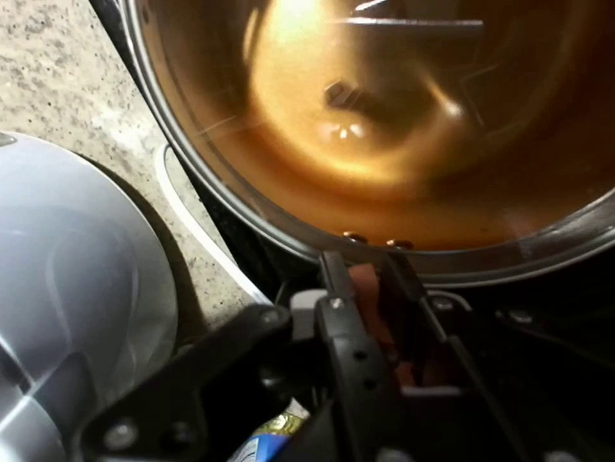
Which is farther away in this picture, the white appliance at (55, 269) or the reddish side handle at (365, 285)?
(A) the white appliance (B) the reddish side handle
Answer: (A)
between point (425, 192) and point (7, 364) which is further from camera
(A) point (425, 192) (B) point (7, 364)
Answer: (A)
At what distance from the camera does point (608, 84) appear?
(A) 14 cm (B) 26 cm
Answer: (B)
